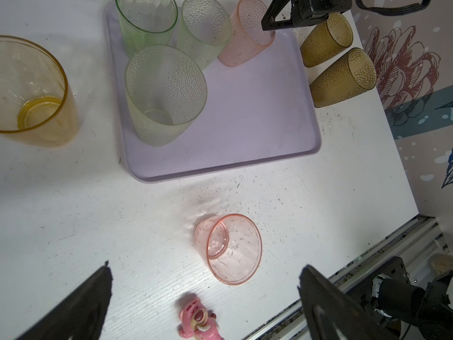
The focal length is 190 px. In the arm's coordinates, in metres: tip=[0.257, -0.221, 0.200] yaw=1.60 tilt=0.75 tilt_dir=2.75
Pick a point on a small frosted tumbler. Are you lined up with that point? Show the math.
Small frosted tumbler: pixel (227, 237)
Where the gripper would land if it went straight down: (154, 233)
Error right in the picture ≈ 0.109 m
Error up in the picture ≈ -0.010 m
Picture right, in the arm's axes = (cos(yaw), sin(yaw)) = (cos(1.60), sin(1.60)) = (-0.029, 1.000)
Picture up, in the arm's axes = (-sin(yaw), cos(yaw)) = (-1.000, -0.029)
Move = error right × picture right + error up × picture up = 0.109 × (-0.029, 1.000) + (-0.010) × (-1.000, -0.029) = (0.007, 0.109) m
Target = tip + move = (0.257, -0.221) + (0.007, 0.109) = (0.264, -0.112) m
Length of the move = √(0.007² + 0.109²) = 0.109 m
Lined up (within 0.02 m)? 0.109 ≥ 0.02, so no
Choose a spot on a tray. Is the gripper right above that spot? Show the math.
Tray: pixel (256, 124)
Where the gripper would land if it went straight down: (154, 233)
Error right in the picture ≈ 0.175 m
Error up in the picture ≈ 0.173 m
Picture right, in the arm's axes = (cos(yaw), sin(yaw)) = (cos(1.60), sin(1.60)) = (-0.029, 1.000)
Picture up, in the arm's axes = (-sin(yaw), cos(yaw)) = (-1.000, -0.029)
Move = error right × picture right + error up × picture up = 0.175 × (-0.029, 1.000) + 0.173 × (-1.000, -0.029) = (-0.178, 0.170) m
Target = tip + move = (0.257, -0.221) + (-0.178, 0.170) = (0.079, -0.051) m
Length of the move = √((-0.178)² + 0.170²) = 0.246 m
Lined up (within 0.02 m)? 0.246 ≥ 0.02, so no
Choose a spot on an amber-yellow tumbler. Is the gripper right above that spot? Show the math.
Amber-yellow tumbler: pixel (348, 78)
Where the gripper would land if it went straight down: (154, 233)
Error right in the picture ≈ 0.307 m
Error up in the picture ≈ 0.235 m
Picture right, in the arm's axes = (cos(yaw), sin(yaw)) = (cos(1.60), sin(1.60)) = (-0.029, 1.000)
Picture up, in the arm's axes = (-sin(yaw), cos(yaw)) = (-1.000, -0.029)
Move = error right × picture right + error up × picture up = 0.307 × (-0.029, 1.000) + 0.235 × (-1.000, -0.029) = (-0.244, 0.300) m
Target = tip + move = (0.257, -0.221) + (-0.244, 0.300) = (0.013, 0.079) m
Length of the move = √((-0.244)² + 0.300²) = 0.387 m
Lined up (within 0.02 m)? 0.387 ≥ 0.02, so no
